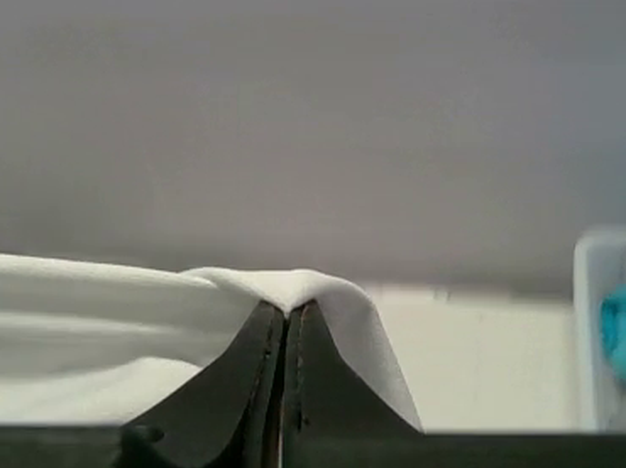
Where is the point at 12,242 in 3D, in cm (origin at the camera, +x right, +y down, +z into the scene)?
(-50.2, 1.4, 110.6)

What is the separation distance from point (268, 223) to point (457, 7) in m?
0.386

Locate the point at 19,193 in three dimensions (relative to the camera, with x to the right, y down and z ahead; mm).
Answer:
(-449, -62, 1014)

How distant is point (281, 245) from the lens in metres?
0.915

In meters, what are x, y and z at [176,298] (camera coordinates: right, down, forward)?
(-0.033, 0.016, 0.162)

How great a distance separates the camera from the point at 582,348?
623 millimetres

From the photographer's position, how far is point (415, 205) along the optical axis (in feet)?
2.642

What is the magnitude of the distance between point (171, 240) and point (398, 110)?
1.372ft

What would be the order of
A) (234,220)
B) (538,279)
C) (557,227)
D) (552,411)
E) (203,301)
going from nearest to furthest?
(203,301) → (552,411) → (557,227) → (538,279) → (234,220)

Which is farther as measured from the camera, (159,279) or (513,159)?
(513,159)

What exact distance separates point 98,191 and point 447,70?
0.536m

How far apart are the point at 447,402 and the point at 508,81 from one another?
34.6 cm

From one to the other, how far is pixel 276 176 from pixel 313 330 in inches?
28.65

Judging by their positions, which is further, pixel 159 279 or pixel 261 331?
pixel 159 279

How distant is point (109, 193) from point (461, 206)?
49.8 cm

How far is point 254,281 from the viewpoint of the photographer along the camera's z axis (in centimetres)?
15.0

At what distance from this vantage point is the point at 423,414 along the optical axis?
714 mm

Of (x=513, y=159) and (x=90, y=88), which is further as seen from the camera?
(x=90, y=88)

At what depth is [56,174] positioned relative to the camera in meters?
0.960

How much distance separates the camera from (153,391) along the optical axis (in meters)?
0.175

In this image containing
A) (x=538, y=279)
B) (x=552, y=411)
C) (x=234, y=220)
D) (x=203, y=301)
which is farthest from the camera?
(x=234, y=220)

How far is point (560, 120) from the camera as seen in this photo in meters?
0.680

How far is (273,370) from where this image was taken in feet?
0.327
